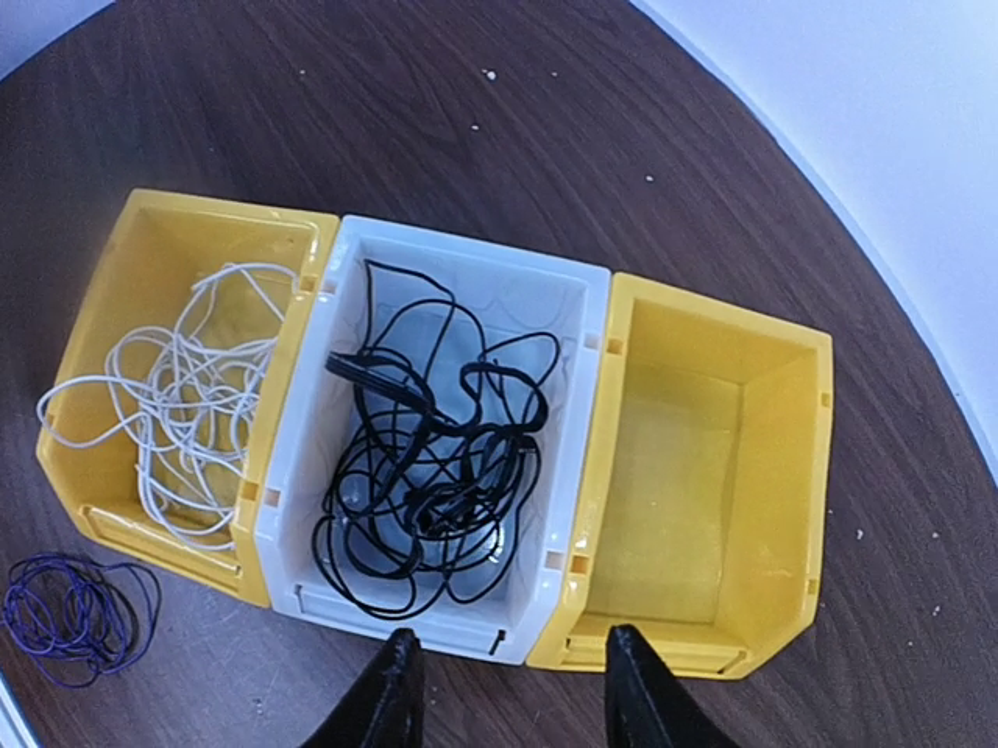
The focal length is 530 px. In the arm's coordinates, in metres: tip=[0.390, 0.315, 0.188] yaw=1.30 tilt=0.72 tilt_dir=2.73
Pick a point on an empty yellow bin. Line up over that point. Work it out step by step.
Empty yellow bin: at (710, 485)
Spot straight below the gripper: (473, 580)
Error right in the picture ≈ 0.136 m
Error up in the picture ≈ 0.045 m
Picture right, in the arm's axes = (cos(yaw), sin(yaw)) = (cos(1.30), sin(1.30)) = (0.267, 0.964)
Picture up, in the arm's axes = (-sin(yaw), cos(yaw)) = (-0.964, 0.267)
Move = error right · picture right + error up · picture up = 0.136 · (0.267, 0.964) + 0.045 · (-0.964, 0.267) = (-0.007, 0.143) m
New position = tip + move = (0.390, 0.315) + (-0.007, 0.143) = (0.383, 0.458) m
Distance to move = √((-0.007)² + 0.143²) = 0.143 m
Lined up before moving (within 0.02 m)? 0.143 ≥ 0.02, so no
